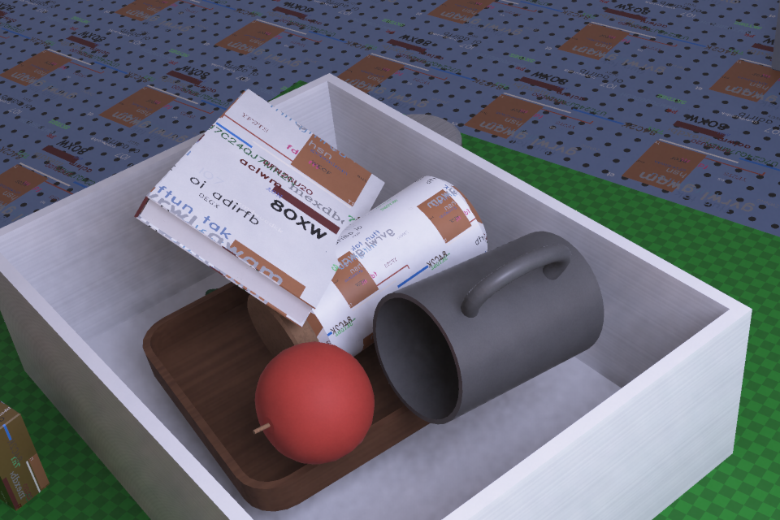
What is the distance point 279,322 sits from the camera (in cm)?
70.2

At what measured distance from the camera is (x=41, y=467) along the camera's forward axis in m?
0.743

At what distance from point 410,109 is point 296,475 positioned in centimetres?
193.7

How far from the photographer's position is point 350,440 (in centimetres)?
64.4

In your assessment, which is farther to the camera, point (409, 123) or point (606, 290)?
point (409, 123)

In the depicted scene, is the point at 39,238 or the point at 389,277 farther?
the point at 39,238

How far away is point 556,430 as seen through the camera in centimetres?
74.6

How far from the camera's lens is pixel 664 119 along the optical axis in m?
2.421

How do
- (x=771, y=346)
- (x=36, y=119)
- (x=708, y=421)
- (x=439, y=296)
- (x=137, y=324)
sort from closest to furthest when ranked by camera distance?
(x=439, y=296) → (x=708, y=421) → (x=771, y=346) → (x=137, y=324) → (x=36, y=119)

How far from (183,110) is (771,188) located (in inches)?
51.01

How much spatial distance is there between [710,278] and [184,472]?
1.447ft

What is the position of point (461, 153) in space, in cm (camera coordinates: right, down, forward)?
(5.0, -7.3, 79.8)

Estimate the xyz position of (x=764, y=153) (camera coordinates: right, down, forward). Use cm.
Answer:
(74.5, -21.1, 228.7)

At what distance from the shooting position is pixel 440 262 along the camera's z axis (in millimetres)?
741

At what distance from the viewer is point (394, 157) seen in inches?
34.16

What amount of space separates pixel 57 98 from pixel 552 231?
7.250 feet

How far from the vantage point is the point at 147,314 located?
2.879 ft

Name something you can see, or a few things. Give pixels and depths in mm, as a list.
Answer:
- mug (487,325): 630 mm
- book (262,205): 720 mm
